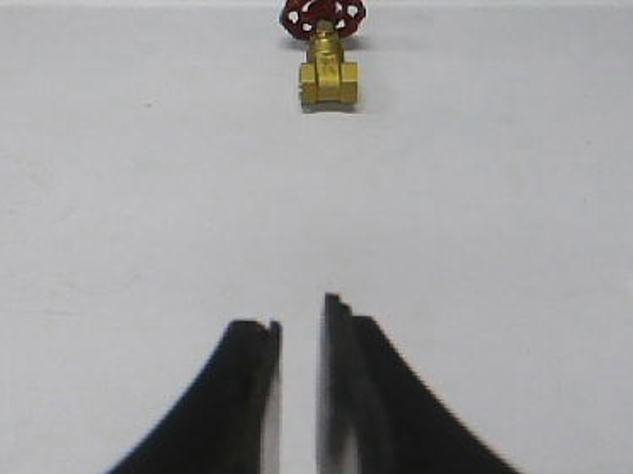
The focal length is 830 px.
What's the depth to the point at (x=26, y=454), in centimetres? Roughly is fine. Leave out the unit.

35

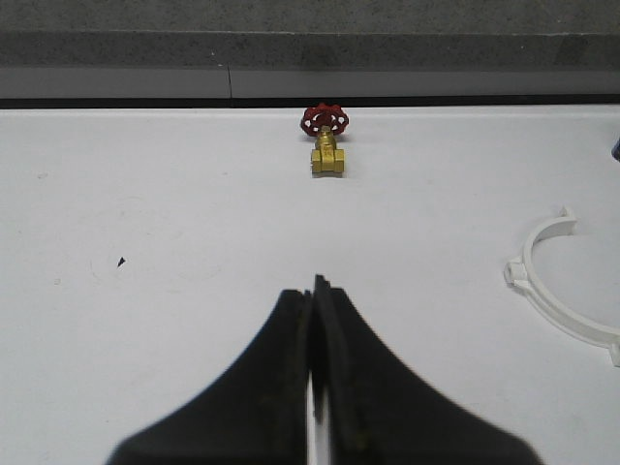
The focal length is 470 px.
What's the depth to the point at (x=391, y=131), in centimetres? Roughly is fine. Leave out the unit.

55

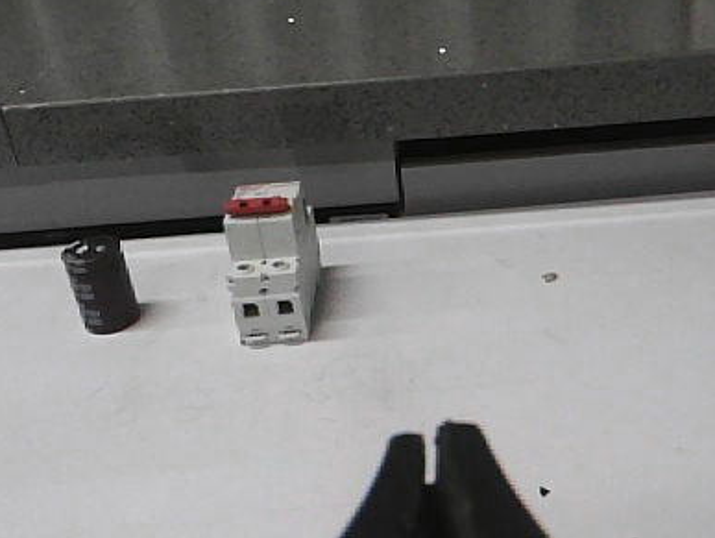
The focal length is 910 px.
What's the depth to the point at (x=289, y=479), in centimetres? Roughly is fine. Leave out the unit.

39

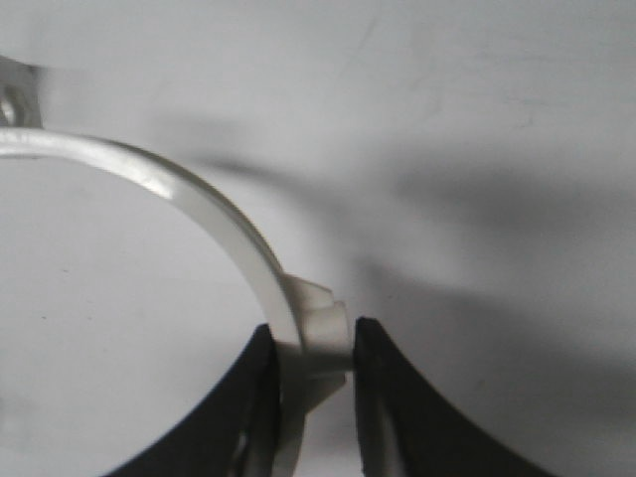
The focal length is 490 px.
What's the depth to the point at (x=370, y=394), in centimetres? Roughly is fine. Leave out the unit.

8

